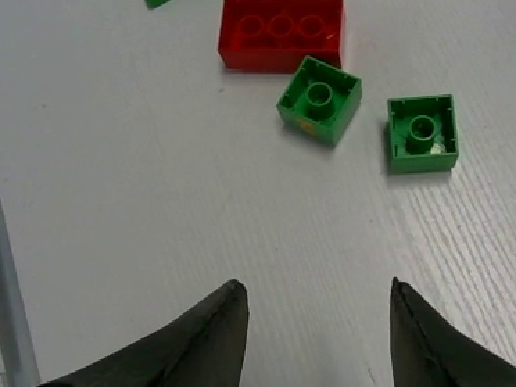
Report the point-to-point distance between the green lego near (319, 101) and the red lego near (267, 32).
approx. 0.046 m

Please work out how wide the green lego near (319, 101) is.
approx. 0.034 m

